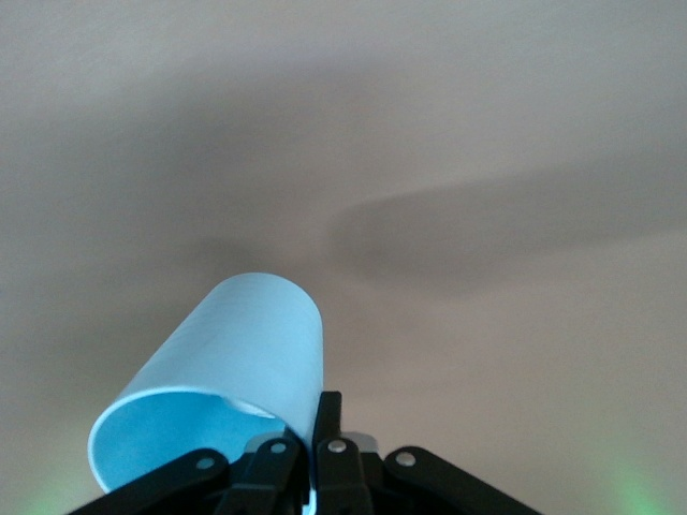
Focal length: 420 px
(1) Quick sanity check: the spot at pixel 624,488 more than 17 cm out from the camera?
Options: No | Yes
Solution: Yes
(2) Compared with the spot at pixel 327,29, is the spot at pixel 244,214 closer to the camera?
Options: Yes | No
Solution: No
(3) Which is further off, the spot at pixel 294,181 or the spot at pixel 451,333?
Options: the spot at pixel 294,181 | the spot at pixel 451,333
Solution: the spot at pixel 451,333
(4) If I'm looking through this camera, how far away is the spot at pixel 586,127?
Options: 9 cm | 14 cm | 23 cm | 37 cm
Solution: 23 cm
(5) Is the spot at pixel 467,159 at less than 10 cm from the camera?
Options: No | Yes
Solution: No
